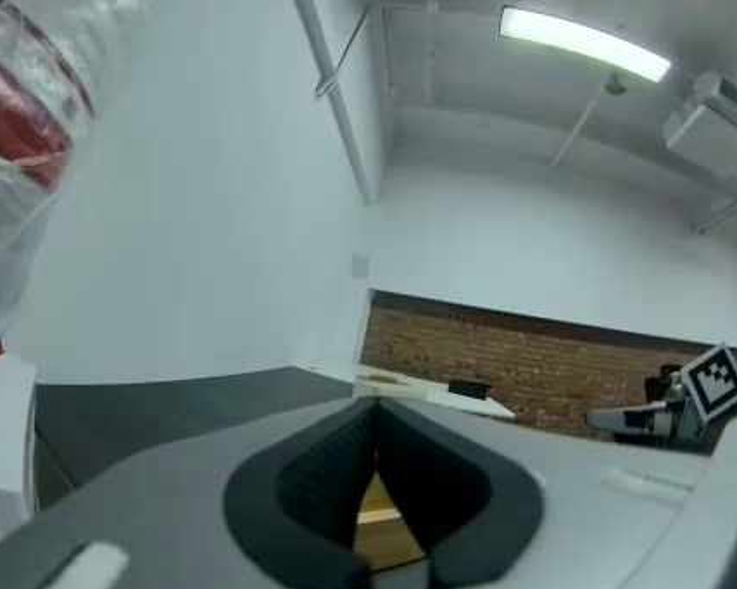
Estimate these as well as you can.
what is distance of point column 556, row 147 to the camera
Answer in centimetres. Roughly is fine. 196 cm
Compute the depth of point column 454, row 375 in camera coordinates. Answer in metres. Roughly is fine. 2.09 m
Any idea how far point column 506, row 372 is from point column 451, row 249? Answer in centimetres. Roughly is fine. 116 cm
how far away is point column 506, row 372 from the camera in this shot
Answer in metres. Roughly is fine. 2.02 m
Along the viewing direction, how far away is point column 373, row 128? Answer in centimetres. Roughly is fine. 173 cm
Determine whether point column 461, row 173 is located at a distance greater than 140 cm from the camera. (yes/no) yes
